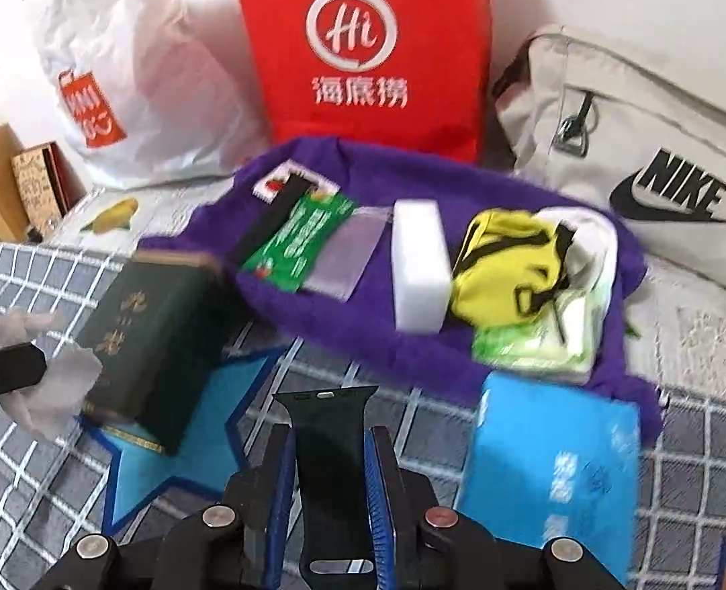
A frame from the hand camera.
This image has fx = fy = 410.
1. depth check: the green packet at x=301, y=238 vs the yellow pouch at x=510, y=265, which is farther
green packet
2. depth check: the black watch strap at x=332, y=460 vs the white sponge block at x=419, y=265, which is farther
white sponge block
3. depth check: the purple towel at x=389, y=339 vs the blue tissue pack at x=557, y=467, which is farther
purple towel
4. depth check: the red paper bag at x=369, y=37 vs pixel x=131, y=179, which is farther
pixel x=131, y=179
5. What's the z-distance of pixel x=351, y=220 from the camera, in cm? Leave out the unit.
35.0
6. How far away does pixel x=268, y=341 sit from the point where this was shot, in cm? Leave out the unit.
28.0
